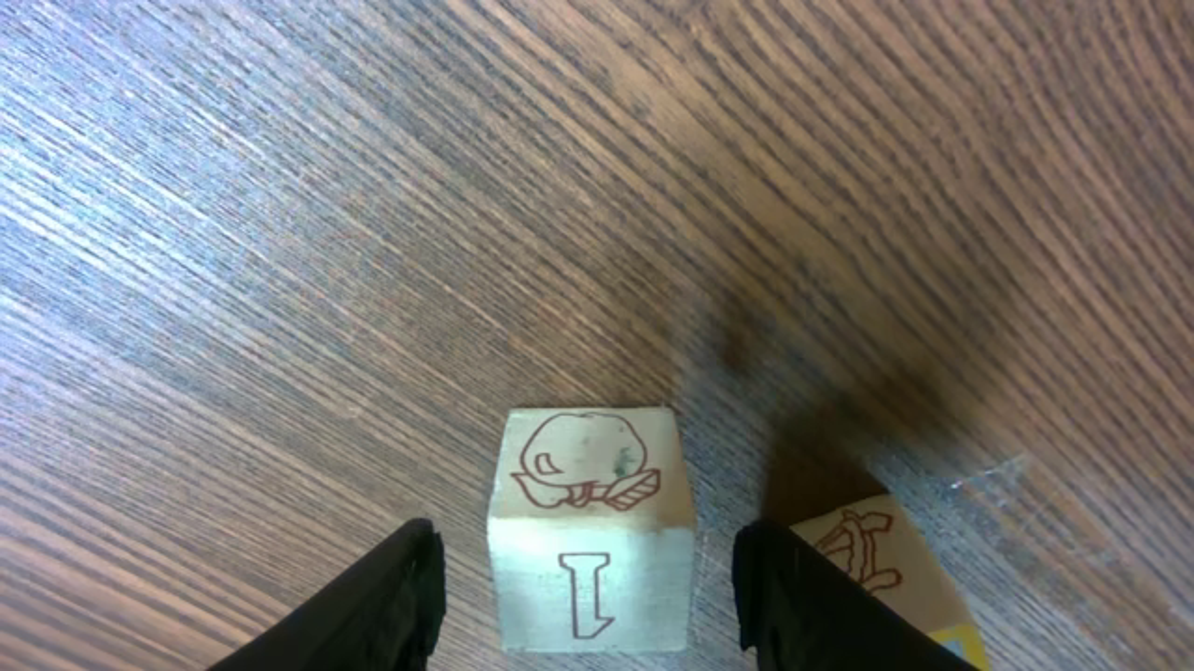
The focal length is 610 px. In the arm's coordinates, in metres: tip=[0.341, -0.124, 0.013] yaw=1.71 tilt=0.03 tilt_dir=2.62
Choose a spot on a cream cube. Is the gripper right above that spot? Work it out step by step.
Cream cube: at (590, 504)
Going straight down, the gripper lands at: (594, 551)
Error right in the picture ≈ -0.001 m
Error up in the picture ≈ 0.010 m
Picture right, in the arm's axes = (cos(yaw), sin(yaw)) = (cos(1.71), sin(1.71)) = (-0.139, 0.990)
Picture up, in the arm's axes = (-sin(yaw), cos(yaw)) = (-0.990, -0.139)
Move = error right * picture right + error up * picture up = -0.001 * (-0.139, 0.990) + 0.010 * (-0.990, -0.139) = (-0.010, -0.002) m
Goal = tip + move = (0.341, -0.124) + (-0.010, -0.002) = (0.331, -0.126) m
Distance to move = sqrt((-0.010)^2 + (-0.002)^2) = 0.010 m
Lined up (within 0.02 m)? 0.010 < 0.02, so yes
